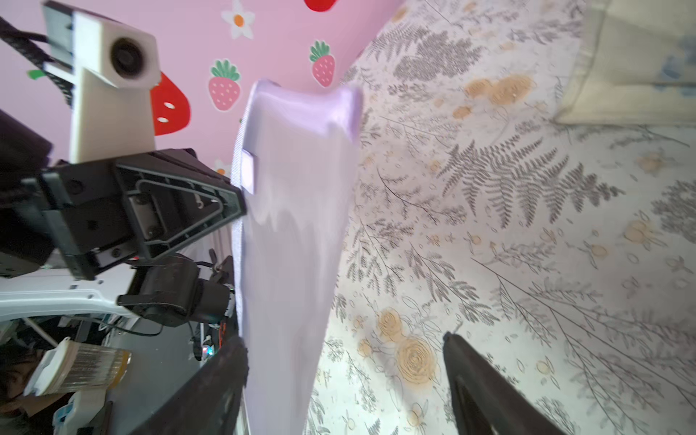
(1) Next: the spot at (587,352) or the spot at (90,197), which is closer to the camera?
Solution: The spot at (90,197).
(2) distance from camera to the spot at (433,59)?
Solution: Approximately 16.1 inches.
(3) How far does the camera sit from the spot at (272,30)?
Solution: Approximately 20.6 inches.
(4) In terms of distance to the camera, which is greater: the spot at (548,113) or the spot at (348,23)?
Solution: The spot at (348,23).
